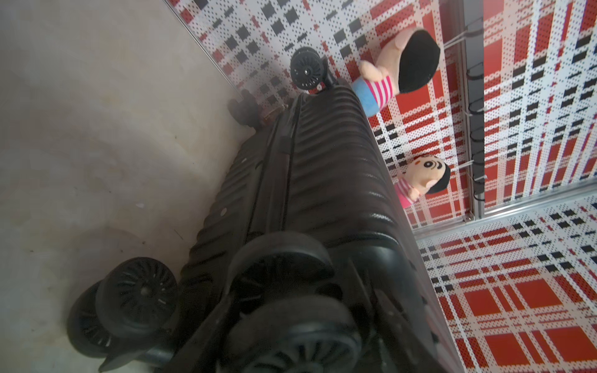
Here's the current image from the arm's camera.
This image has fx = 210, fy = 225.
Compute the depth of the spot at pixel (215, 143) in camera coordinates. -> roughly 13.1 in
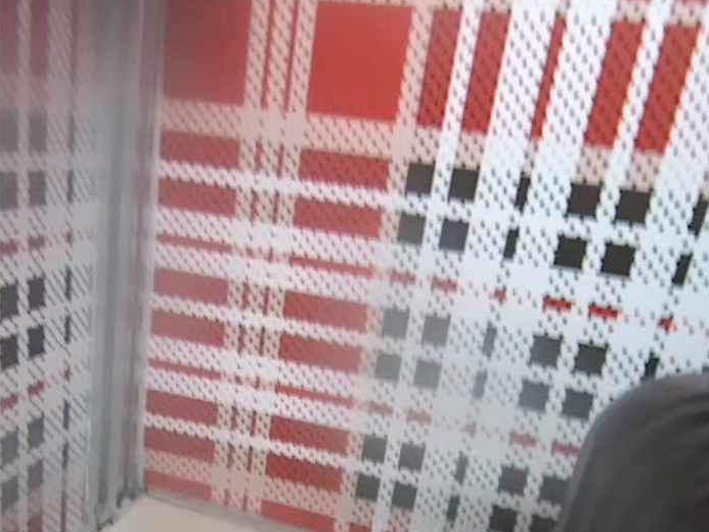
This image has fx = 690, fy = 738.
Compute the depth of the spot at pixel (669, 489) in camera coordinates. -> roughly 8.9 in
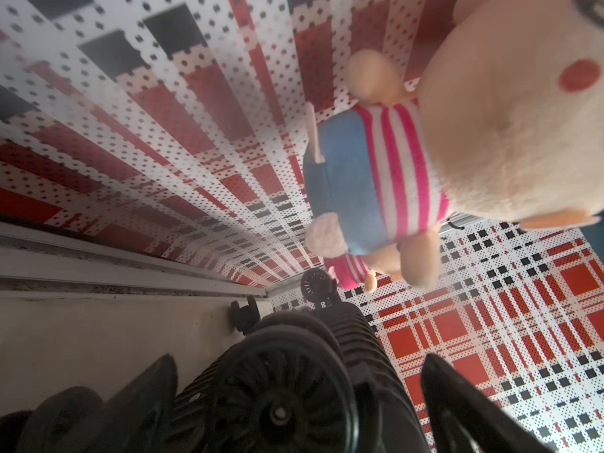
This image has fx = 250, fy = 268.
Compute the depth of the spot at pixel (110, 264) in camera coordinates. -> roughly 10.1 in
